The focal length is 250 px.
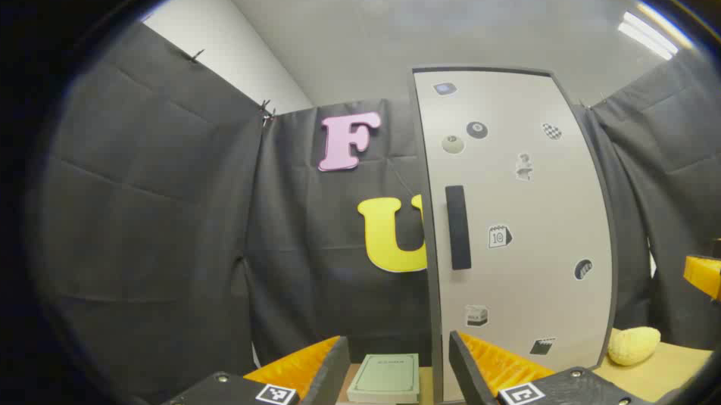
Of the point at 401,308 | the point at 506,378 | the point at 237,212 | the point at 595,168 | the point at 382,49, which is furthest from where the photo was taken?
the point at 382,49

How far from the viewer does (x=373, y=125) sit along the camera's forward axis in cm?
115.5

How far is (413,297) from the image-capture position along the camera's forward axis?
83.8 cm

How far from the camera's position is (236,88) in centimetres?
107.2

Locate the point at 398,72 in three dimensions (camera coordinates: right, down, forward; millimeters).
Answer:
(357, -1645, 2298)

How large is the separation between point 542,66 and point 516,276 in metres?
2.805

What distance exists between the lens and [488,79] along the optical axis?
46.5 cm

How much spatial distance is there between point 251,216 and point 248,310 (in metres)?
0.498

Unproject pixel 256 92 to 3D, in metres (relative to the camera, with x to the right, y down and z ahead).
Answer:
(-0.918, -1.051, 1.727)

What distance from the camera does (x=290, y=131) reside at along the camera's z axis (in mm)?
1247

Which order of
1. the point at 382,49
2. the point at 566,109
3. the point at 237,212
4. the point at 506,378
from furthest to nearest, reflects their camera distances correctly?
1. the point at 382,49
2. the point at 237,212
3. the point at 566,109
4. the point at 506,378

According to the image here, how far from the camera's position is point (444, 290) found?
14.46 inches

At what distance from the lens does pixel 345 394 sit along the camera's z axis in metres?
0.475

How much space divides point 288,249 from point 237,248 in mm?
243

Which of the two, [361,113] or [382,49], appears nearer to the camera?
[361,113]

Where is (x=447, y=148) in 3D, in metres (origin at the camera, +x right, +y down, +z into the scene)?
(0.165, -0.120, 0.433)

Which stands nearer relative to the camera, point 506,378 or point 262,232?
point 506,378

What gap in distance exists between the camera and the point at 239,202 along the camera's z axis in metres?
1.051

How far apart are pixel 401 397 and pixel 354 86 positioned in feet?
10.062

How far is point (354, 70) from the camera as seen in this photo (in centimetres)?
232.0

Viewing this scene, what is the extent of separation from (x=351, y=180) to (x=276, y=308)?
28.87 inches

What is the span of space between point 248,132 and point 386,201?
2.843 ft

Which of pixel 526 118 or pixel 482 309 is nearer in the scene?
pixel 482 309
